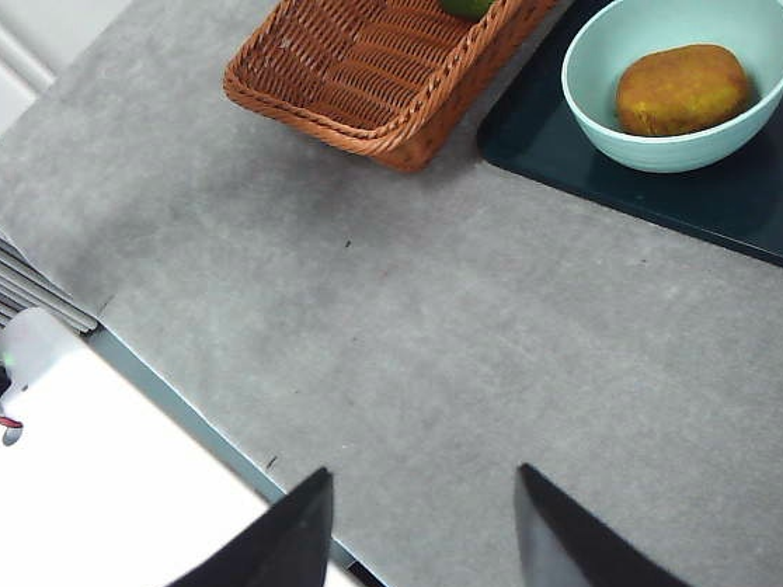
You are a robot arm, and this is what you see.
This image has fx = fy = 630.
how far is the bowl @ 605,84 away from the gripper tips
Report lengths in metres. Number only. 0.339
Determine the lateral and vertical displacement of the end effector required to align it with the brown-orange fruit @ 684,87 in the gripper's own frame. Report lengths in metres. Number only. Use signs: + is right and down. [0.140, -0.072]
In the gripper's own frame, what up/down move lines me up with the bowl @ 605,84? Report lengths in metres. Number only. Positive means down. -0.074
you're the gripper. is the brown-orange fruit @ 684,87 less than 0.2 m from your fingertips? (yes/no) no
